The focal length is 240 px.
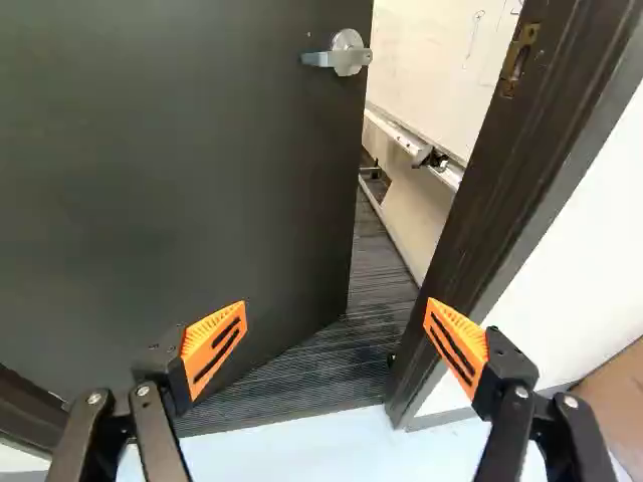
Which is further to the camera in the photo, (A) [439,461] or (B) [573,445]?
(A) [439,461]

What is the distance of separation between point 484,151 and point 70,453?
0.430m

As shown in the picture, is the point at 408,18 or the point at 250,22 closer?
the point at 250,22

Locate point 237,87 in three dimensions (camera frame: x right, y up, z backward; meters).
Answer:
(-0.168, 0.294, -0.429)

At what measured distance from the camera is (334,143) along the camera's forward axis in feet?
2.057

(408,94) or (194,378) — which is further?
(408,94)

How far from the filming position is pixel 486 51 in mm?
664

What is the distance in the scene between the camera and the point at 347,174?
0.712 m

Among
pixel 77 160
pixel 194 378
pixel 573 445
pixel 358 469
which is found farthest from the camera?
pixel 358 469

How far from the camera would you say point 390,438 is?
0.757 meters

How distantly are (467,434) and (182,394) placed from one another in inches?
39.24

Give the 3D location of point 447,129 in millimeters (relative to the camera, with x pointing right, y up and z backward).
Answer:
(427, 445, -872)

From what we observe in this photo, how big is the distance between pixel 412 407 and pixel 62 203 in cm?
87.0

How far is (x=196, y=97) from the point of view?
39.8cm

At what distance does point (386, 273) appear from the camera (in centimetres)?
136.9

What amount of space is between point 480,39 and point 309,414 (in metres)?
1.278

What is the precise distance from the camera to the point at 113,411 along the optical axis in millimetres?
98

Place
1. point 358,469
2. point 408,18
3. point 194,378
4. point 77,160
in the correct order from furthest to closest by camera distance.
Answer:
point 408,18 → point 358,469 → point 77,160 → point 194,378

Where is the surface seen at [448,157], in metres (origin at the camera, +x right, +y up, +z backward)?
(0.444, 0.352, -0.901)

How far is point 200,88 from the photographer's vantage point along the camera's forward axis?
1.295 feet

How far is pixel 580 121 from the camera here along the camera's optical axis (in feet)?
0.697

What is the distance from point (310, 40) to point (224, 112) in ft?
0.730

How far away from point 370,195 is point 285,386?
1.537m
